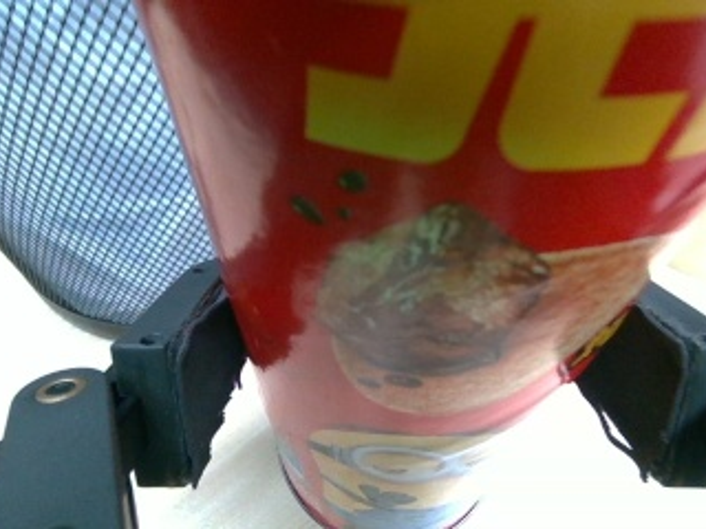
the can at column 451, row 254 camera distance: 5 centimetres
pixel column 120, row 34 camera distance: 12 centimetres
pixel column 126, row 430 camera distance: 7 centimetres
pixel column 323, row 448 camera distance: 8 centimetres
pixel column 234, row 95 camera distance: 4 centimetres
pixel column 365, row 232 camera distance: 5 centimetres
